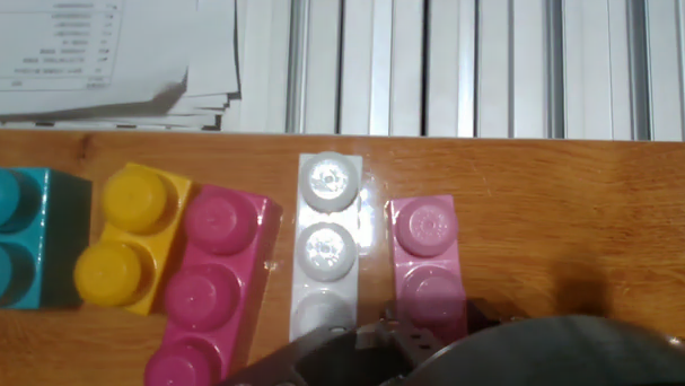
The distance between the camera and pixel column 416, row 210 comes out to 223 mm.
The range from the camera to pixel column 226, row 47 is 267 mm.
Taking depth into account, pixel column 42, row 275 and pixel column 667, row 259 are 295 mm apart.
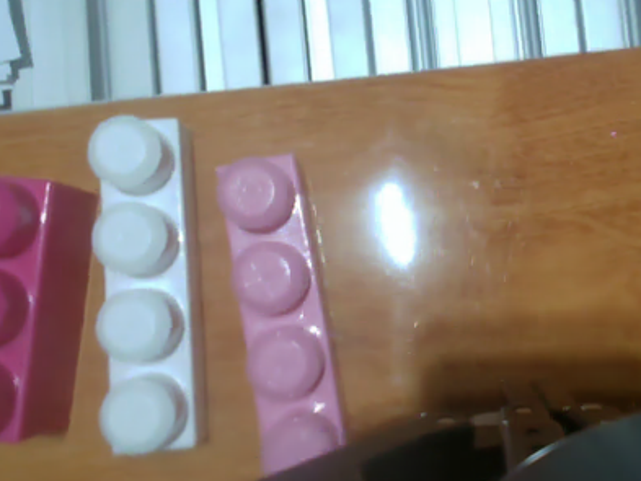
The distance between the camera and pixel column 328, row 260 comes out to 305 mm.
The range from the camera to pixel column 419, row 20 is 311 mm.
Taking depth into account, pixel column 589, row 242 and pixel column 328, row 260 are 108 mm apart.
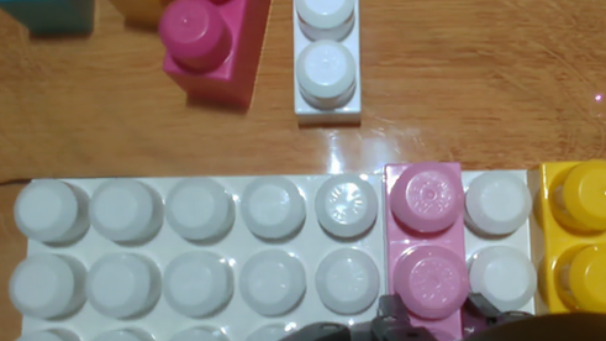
The distance between the camera and pixel column 242, row 132 comes out to 280 mm.
The range from the camera to pixel column 198, row 130 is 283 mm.
Taking depth into account, pixel column 238, row 10 and pixel column 337, row 208 are 98 mm apart.
